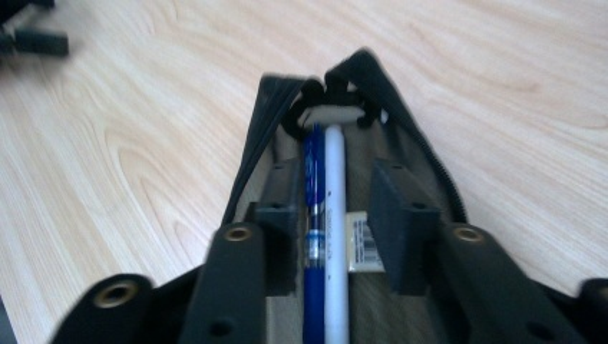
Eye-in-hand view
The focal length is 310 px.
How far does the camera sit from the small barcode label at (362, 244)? 17.2 centimetres.
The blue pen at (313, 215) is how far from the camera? 18.3 centimetres.
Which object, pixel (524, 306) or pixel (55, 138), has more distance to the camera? Pixel (55, 138).
